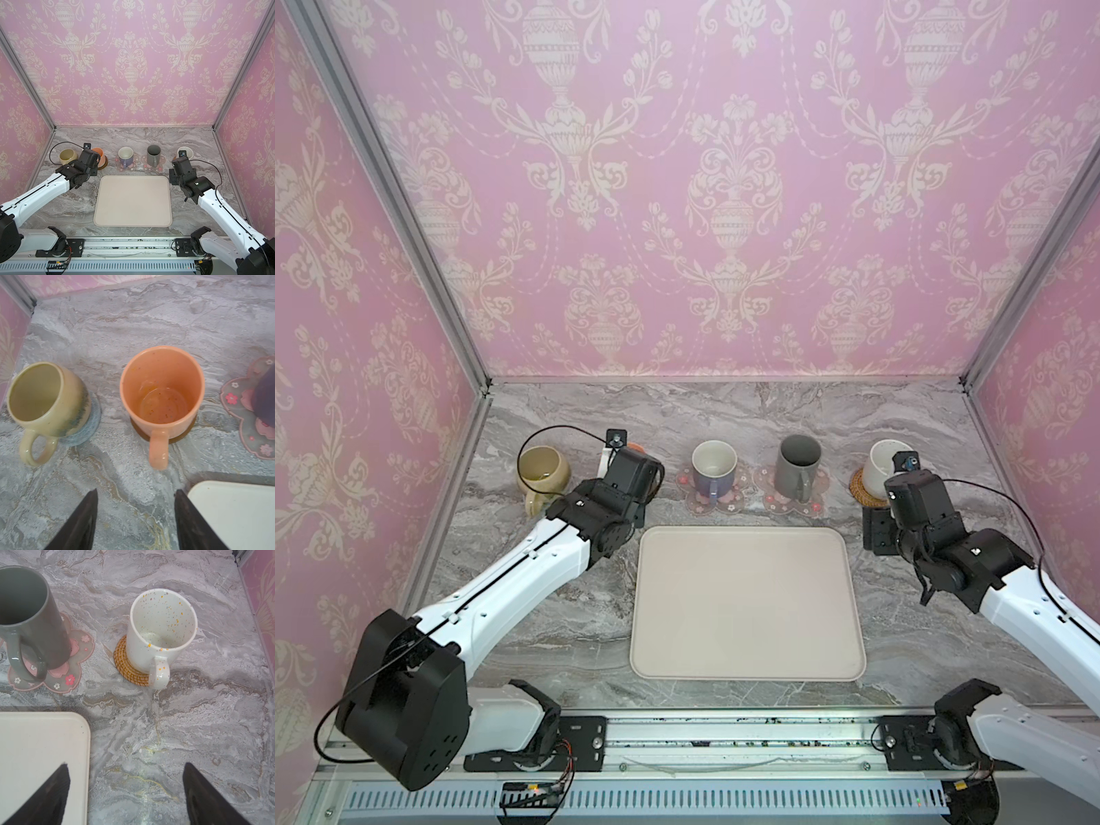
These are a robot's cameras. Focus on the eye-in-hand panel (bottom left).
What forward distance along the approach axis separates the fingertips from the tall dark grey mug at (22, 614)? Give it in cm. 18.8 centimeters or so.
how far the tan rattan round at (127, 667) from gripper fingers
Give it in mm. approx 202 millimeters
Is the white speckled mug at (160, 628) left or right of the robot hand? Right, no doubt.
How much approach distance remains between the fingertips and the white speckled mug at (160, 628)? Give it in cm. 22.5 centimeters forward.
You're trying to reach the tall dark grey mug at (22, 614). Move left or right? Easy: left.
